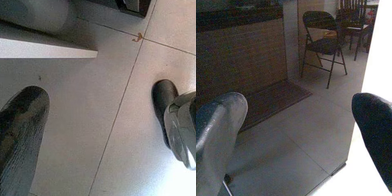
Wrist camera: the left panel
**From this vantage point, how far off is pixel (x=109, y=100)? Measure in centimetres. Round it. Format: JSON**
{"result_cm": 65}

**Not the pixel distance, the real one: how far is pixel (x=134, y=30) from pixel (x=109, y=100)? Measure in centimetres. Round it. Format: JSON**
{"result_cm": 20}

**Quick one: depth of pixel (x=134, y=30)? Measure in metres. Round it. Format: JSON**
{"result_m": 0.61}

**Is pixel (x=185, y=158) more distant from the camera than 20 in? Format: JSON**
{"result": false}

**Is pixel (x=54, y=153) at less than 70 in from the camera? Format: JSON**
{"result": true}

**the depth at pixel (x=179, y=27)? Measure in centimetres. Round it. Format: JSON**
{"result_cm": 59}

